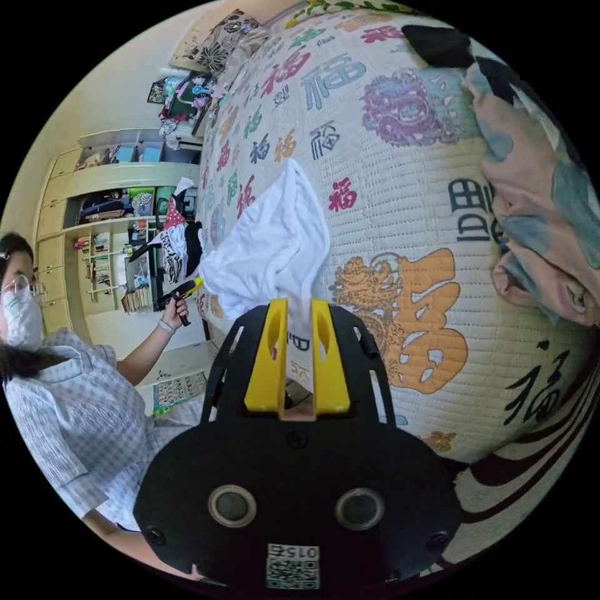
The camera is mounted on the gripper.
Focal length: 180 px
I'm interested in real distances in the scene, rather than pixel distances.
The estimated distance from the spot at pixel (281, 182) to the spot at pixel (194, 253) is 22.7 inches.
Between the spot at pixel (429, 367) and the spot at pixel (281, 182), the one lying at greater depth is the spot at pixel (281, 182).
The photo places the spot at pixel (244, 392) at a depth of 2.5 inches.
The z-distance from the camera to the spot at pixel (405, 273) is 6.0 inches.
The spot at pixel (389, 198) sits 5.7 inches from the camera.
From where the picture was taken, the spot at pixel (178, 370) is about 68.8 inches away.
